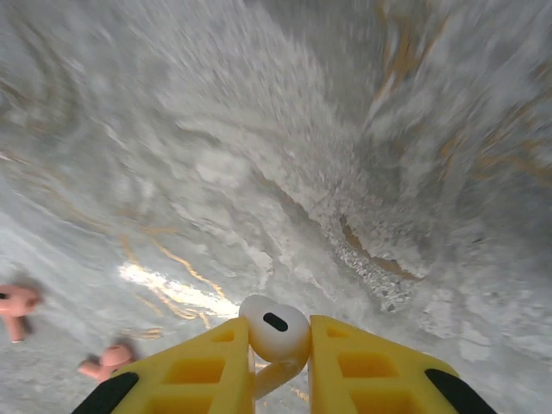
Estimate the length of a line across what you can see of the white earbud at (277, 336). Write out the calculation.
True span: about 2.2 cm
Opposite edges: (270, 298), (286, 380)
Apparent span = sqrt((286 - 270)^2 + (380 - 298)^2) = 84 px
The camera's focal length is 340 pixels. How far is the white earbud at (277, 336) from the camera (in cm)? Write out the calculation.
Depth = focal length * true span / apparent span = 340 * 2.2 / 84 = 8.9 cm
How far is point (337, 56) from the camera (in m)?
0.129
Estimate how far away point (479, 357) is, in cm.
13.3
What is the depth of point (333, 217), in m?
0.138
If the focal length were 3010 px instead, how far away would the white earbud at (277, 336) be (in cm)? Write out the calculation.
Depth = focal length * true span / apparent span = 3010 * 2.2 / 84 = 78.8 cm
